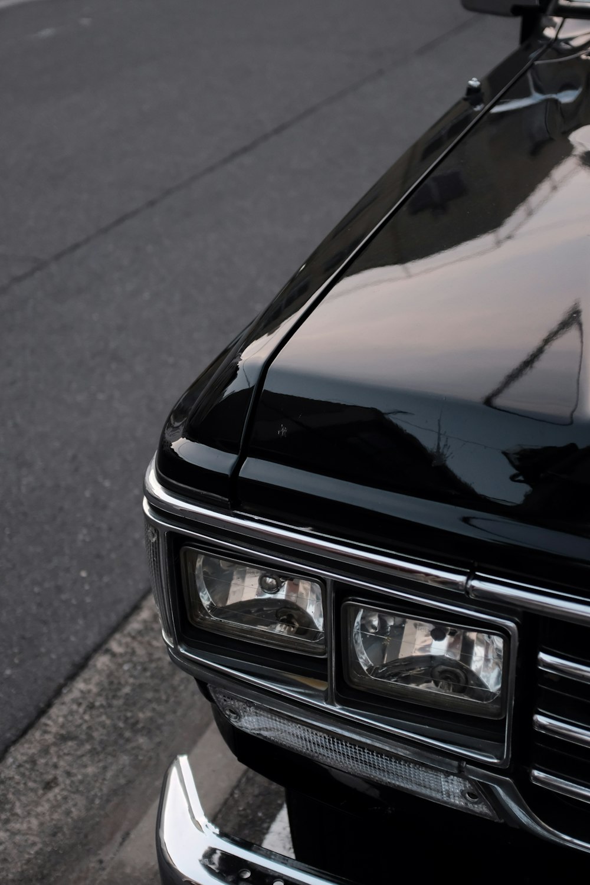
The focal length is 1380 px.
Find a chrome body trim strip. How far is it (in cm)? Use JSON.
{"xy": [301, 540], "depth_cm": 130.2}
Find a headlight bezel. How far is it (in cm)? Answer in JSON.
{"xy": [327, 670], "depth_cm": 135.2}
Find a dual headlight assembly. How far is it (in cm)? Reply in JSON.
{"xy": [364, 635], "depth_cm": 134.5}
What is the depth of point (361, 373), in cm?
133.7
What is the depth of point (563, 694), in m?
1.261
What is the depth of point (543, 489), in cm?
122.7
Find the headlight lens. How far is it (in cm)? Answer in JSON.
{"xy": [425, 660], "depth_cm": 133.2}
